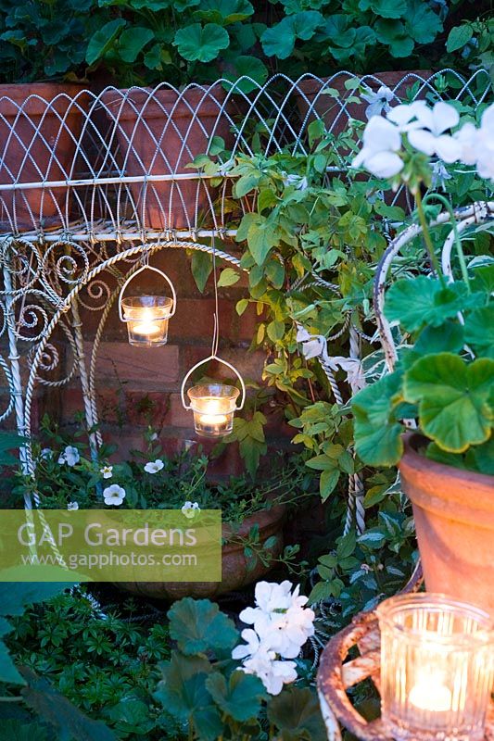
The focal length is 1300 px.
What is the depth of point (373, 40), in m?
1.922
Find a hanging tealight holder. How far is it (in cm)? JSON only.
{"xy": [147, 313], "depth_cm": 209.4}
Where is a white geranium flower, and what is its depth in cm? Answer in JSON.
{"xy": [264, 662], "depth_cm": 139.5}
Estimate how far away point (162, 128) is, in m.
1.944
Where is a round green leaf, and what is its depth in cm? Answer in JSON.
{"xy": [452, 399], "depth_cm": 117.3}
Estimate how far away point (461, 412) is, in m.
1.164
